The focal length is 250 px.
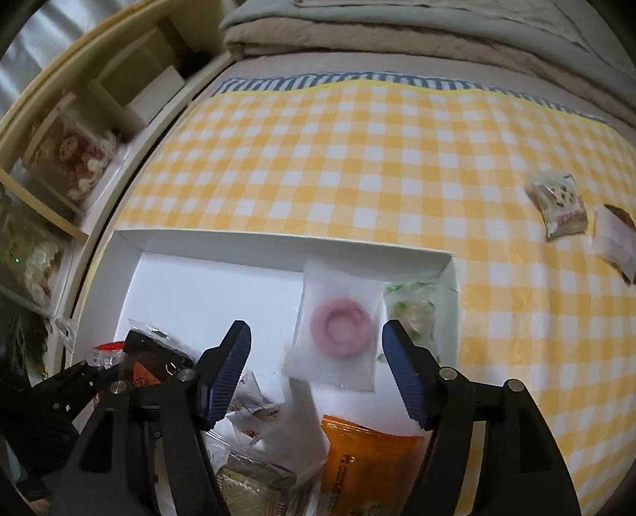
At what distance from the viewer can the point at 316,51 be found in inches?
16.15

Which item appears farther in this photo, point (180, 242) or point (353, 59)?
point (353, 59)

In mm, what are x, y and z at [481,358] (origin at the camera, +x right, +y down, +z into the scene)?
(112, 69, 135)

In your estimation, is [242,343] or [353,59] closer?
[242,343]

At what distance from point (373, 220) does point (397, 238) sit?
0.085 feet

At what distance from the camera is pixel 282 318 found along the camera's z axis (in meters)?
0.178

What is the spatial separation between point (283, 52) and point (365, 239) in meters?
0.529

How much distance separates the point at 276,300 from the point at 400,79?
336 mm

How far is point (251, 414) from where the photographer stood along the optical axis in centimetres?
12.7

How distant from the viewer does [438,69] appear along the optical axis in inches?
11.87

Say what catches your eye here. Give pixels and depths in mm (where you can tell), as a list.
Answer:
- green-printed packet (411, 313): 143 mm
- orange packet (369, 463): 103 mm
- yellow check cloth (360, 155): 233 mm
- pink ring (338, 327)
- box (279, 243): 164 mm

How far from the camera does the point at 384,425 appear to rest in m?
0.132

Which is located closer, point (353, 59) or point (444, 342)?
point (444, 342)

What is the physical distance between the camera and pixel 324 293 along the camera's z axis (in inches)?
7.00

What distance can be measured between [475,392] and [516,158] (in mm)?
237

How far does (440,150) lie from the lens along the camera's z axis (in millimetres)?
215

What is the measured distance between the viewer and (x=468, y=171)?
196 mm

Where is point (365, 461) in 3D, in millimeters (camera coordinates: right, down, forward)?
(27, 114, 104)
